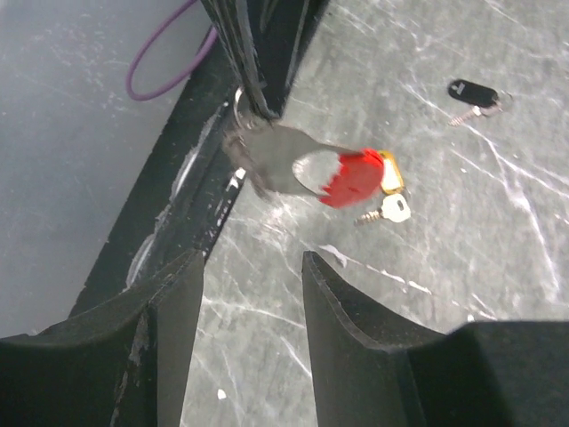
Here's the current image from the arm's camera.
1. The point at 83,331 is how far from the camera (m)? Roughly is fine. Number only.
0.07
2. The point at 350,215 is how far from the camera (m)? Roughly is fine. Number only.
0.40
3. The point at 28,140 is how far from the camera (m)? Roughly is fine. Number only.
0.48
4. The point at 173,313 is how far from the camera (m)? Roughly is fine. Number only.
0.10
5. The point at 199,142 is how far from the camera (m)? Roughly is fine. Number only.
0.44
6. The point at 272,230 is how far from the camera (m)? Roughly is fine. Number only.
0.41
